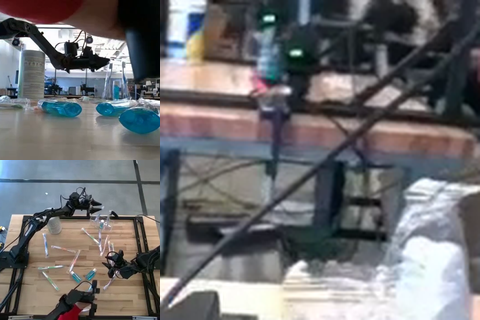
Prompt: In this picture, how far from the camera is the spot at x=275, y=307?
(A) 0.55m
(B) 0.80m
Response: A

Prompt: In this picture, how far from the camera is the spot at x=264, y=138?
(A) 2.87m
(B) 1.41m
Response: B

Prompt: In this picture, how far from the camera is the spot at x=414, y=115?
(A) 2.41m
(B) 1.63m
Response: B

